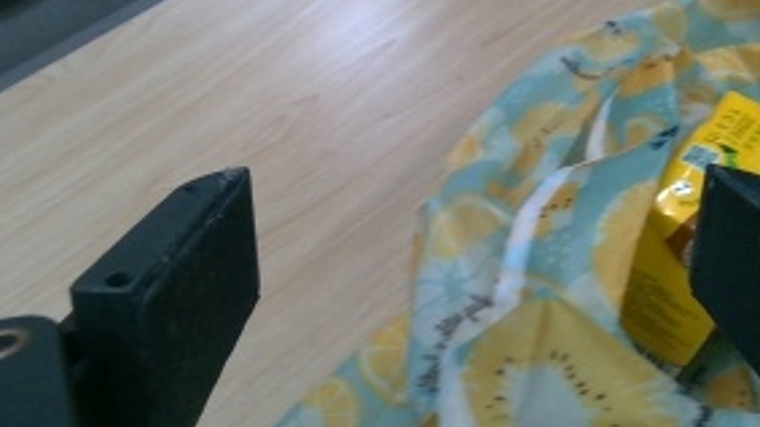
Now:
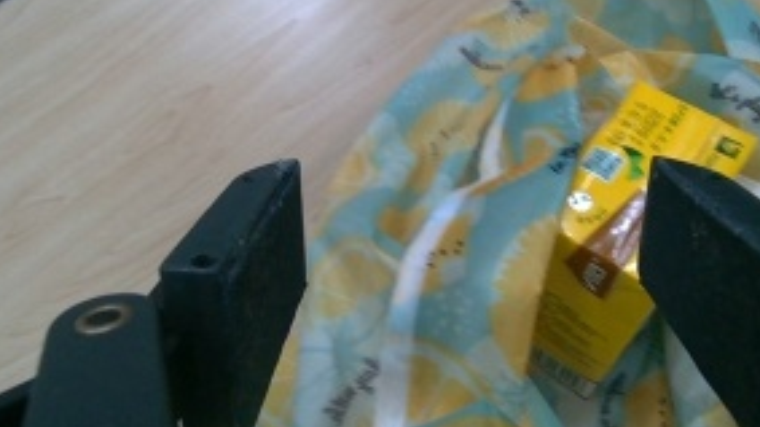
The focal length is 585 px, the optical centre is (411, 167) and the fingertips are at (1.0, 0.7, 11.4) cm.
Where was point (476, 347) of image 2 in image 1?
[579, 280]
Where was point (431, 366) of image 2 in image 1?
[537, 293]
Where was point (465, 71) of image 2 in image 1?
[566, 78]
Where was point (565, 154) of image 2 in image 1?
[665, 135]
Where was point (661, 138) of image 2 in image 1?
[753, 139]
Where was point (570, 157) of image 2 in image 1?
[670, 137]
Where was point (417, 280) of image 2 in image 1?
[530, 227]
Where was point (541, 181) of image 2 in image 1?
[643, 154]
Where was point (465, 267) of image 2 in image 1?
[573, 217]
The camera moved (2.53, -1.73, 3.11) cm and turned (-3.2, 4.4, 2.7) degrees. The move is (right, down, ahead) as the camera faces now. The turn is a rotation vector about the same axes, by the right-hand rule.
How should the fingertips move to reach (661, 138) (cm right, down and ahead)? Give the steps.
Same point in image 1: (753, 139)
Lens distortion: small
Without the rotation = (753, 139) rotated by (3.2, -4.4, -2.7) degrees = (694, 93)
Disparity in y = 93 - 138 = -45 px
Pixels from centre = 93 - 167 = -74 px
Depth = (focal length × move down - pixels from centre × move ahead) / disparity = (585 × (-1.73) - (-74) × 3.11) / (-45) = (-1012.05 - (-230.14)) / (-45) = -781.91 / (-45) = 17.4 cm
Right of the camera = (x - centre x) × depth / focal length = (661 - 411) × 17.4 / 585 = 7.4 cm
Down from the camera = (y - centre y) × depth / focal length = (138 - 167) × 17.4 / 585 = -0.9 cm
From the fingertips = (right, down, depth) - fingertips = (7.4, -0.9, 17.4) - (1.0, 0.7, 11.4) = (6.4, -1.6, 6.0) cm
If I closed now, would that point be between the fingertips? no
